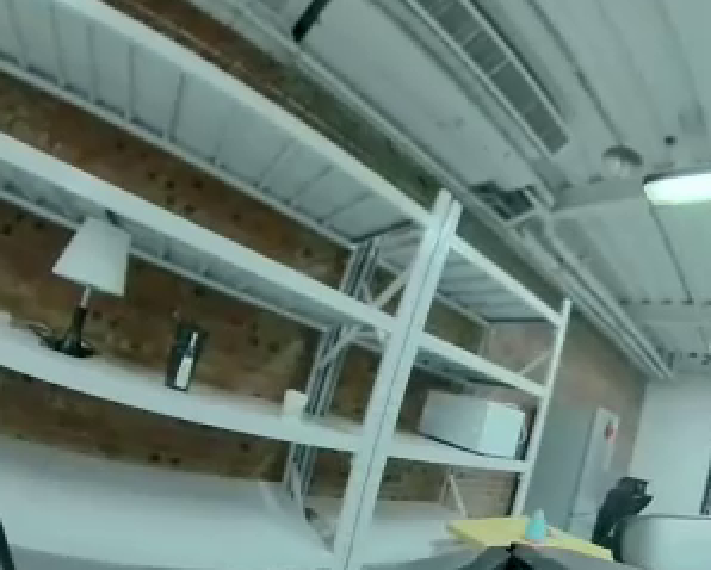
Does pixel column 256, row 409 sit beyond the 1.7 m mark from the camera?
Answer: No
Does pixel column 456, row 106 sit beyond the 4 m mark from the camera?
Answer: No
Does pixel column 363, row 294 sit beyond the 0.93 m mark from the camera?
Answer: Yes
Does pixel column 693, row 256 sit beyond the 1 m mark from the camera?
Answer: Yes
